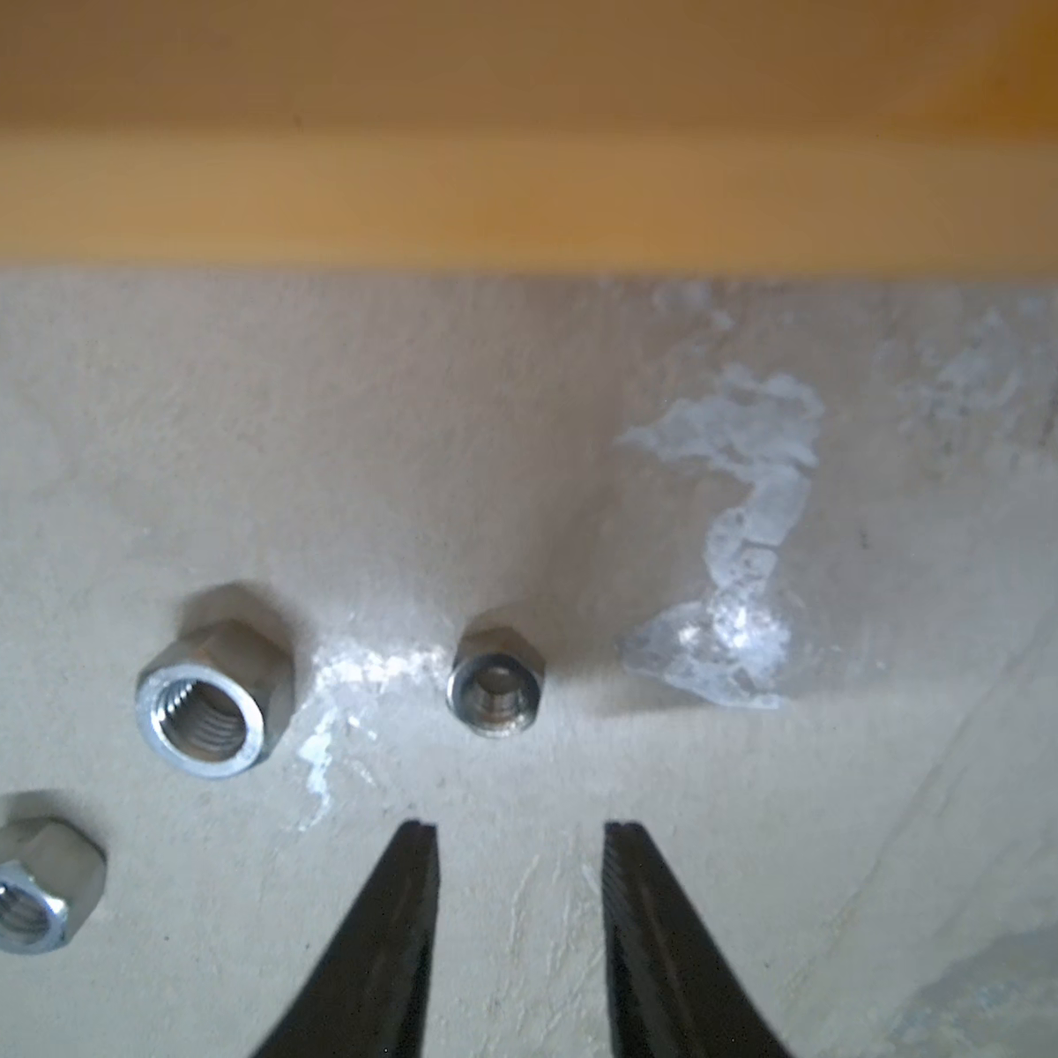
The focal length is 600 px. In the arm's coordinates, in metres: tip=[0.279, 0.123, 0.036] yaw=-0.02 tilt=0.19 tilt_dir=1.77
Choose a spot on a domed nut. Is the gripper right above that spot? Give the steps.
Domed nut: pixel (497, 674)
Going straight down, the gripper lands at: (529, 748)
Error right in the image: about -0.005 m
Error up in the image: about 0.018 m
Image right, in the arm's axes = (cos(yaw), sin(yaw)) = (cos(-0.02), sin(-0.02)) = (1.000, -0.020)
Image up, in the arm's axes = (-sin(yaw), cos(yaw)) = (0.020, 1.000)
Move = error right * image right + error up * image up = -0.005 * (1.000, -0.020) + 0.018 * (0.020, 1.000) = (-0.005, 0.018) m
Target = tip + move = (0.279, 0.123) + (-0.005, 0.018) = (0.274, 0.141) m
Distance to move = sqrt((-0.005)^2 + 0.018^2) = 0.019 m
Lined up (within 0.02 m)? 0.019 < 0.02, so yes
